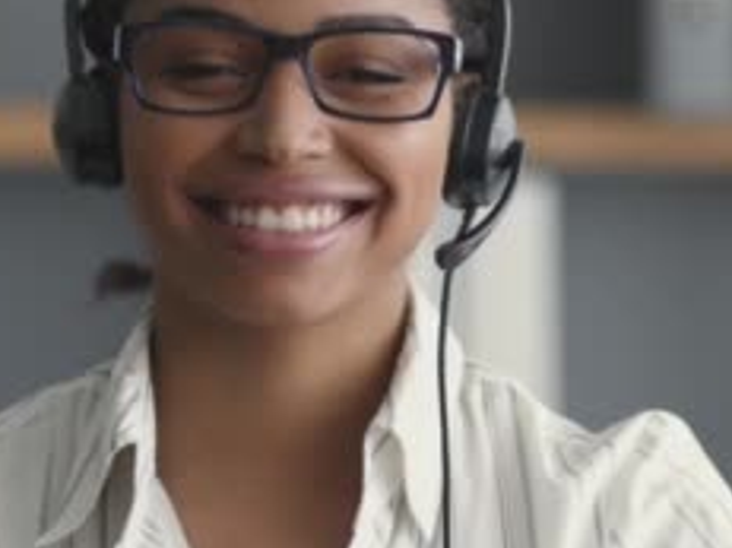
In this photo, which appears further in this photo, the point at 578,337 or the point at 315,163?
the point at 578,337

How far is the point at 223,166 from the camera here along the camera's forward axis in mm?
2612

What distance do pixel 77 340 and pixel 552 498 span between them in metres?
2.98

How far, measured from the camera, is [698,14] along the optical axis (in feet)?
16.8

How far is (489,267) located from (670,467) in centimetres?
240

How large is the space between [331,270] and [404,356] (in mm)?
115

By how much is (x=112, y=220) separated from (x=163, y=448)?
9.66ft

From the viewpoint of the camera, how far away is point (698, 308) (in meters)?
5.63

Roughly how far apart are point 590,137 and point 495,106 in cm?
246

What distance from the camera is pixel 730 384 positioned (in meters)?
5.62

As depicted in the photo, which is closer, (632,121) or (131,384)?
(131,384)

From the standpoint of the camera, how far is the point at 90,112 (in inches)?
110

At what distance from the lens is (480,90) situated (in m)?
2.78

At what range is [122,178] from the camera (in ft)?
9.20

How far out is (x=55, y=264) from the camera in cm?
562

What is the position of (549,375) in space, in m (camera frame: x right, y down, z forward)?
(0.18, 0.10, 5.18)

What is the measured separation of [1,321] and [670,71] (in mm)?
877

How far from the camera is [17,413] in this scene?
2826 millimetres

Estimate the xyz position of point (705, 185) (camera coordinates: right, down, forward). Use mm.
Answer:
(367, -96, 5637)

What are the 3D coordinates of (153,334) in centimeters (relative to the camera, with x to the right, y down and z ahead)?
(-11, 3, 277)
